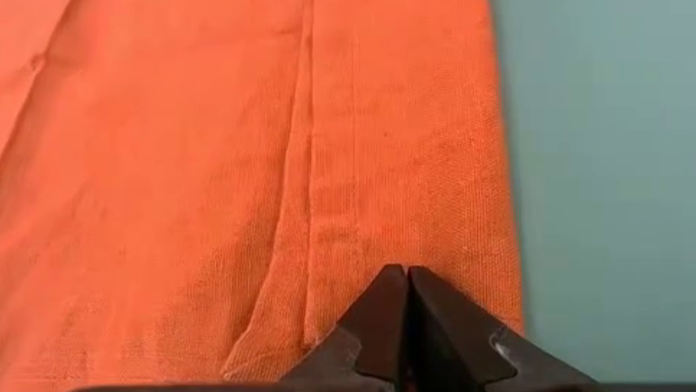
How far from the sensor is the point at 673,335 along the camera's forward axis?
0.098 meters

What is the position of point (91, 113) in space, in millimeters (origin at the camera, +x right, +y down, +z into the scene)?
(-94, -30, 174)

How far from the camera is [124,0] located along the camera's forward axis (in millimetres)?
190

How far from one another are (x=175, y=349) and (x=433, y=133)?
0.310ft

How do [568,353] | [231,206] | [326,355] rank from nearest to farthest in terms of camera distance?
[326,355] < [568,353] < [231,206]

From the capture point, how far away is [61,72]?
0.611ft

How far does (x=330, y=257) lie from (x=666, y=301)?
0.080m

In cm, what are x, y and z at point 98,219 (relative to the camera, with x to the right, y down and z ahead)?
(-8.2, 0.8, 15.6)

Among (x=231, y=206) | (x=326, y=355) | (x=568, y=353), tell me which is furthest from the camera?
(x=231, y=206)

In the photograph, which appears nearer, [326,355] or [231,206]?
[326,355]

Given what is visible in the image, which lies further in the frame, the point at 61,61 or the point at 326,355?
the point at 61,61

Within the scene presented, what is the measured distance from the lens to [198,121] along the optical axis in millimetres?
159

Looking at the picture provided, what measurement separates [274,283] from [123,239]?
5.6 cm

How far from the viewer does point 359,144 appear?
13.6 centimetres

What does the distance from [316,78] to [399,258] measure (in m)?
0.065

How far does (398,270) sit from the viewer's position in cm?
10.3

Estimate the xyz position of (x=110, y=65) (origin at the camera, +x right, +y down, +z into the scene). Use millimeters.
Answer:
(-90, -49, 180)

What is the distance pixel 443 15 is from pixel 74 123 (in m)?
0.137

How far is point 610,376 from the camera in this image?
0.325 feet

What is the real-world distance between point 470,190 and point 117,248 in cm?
11.0

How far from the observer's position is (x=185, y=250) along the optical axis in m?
0.141

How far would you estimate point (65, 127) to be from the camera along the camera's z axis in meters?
0.175
